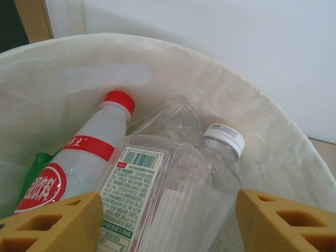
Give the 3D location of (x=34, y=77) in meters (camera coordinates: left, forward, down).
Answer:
(0.087, 0.135, -0.031)

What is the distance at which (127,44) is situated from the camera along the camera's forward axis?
158mm

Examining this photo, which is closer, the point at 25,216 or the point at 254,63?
the point at 25,216

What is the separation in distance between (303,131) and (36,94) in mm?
651

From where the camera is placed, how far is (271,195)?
80mm

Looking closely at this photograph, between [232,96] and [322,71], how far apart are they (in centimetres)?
33.6

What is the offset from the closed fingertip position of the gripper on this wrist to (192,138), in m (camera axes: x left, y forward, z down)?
(-0.025, 0.104, -0.021)

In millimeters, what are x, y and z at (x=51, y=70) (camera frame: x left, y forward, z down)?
(79, 140, -37)

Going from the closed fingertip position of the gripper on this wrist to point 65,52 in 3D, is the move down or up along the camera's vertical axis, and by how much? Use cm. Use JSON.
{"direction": "up", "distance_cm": 8.4}

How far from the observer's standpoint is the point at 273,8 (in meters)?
0.304

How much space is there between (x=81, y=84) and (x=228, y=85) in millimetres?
123

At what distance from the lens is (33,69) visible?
13.0 centimetres

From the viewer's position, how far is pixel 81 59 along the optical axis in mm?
150

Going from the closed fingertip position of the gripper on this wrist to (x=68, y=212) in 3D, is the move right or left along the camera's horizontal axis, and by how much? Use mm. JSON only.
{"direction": "left", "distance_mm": 35}

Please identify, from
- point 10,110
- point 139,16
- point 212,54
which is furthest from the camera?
point 212,54

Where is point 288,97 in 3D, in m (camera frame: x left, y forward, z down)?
(-0.283, 0.466, -0.063)

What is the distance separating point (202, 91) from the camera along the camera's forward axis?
0.612ft

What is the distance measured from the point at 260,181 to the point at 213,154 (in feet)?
0.155

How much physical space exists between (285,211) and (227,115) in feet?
0.418

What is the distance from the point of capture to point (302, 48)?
0.355 metres

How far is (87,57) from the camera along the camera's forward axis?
15.1 centimetres

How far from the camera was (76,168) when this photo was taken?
133mm

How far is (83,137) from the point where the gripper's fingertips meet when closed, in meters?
0.091

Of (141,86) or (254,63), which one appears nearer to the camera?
(141,86)

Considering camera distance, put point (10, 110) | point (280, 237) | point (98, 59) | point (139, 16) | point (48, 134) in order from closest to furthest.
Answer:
point (280, 237), point (10, 110), point (98, 59), point (48, 134), point (139, 16)

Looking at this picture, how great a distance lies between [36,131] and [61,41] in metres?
0.080

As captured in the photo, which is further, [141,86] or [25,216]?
[141,86]
